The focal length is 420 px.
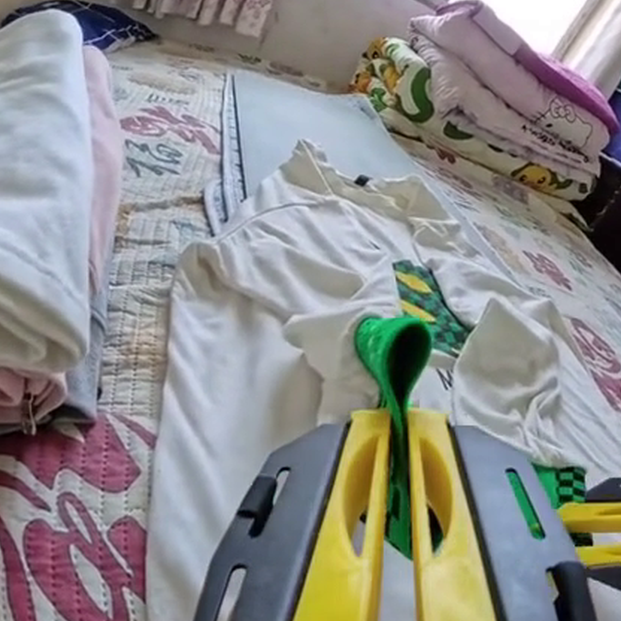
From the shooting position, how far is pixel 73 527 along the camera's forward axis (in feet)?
0.65

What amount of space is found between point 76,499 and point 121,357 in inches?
5.08

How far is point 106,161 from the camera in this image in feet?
0.97

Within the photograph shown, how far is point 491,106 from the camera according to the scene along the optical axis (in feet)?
4.18

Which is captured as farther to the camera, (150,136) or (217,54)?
(217,54)

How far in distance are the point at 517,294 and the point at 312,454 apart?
61.2cm

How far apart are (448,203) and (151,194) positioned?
0.65 metres

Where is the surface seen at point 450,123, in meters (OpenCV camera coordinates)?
(0.440, -0.655, 1.320)

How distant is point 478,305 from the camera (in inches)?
20.76

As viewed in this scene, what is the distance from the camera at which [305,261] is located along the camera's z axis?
43.4cm

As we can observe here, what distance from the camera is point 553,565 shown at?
0.190ft

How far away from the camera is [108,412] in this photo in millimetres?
275

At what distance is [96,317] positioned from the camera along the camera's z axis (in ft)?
0.93

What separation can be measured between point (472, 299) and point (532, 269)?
0.41m

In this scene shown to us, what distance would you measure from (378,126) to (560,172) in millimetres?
747

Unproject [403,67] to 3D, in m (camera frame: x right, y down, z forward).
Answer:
(0.275, -0.844, 1.311)

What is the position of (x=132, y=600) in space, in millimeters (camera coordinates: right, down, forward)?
(-102, 142, 175)

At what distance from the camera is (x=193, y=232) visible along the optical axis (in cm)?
49.7

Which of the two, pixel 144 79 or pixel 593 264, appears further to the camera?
pixel 593 264

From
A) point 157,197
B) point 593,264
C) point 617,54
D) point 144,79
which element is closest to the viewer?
point 157,197

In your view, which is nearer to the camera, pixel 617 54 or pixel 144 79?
pixel 144 79

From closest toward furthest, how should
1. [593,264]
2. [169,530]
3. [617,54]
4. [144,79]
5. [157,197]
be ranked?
[169,530], [157,197], [144,79], [593,264], [617,54]

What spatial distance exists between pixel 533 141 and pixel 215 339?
1.48 m
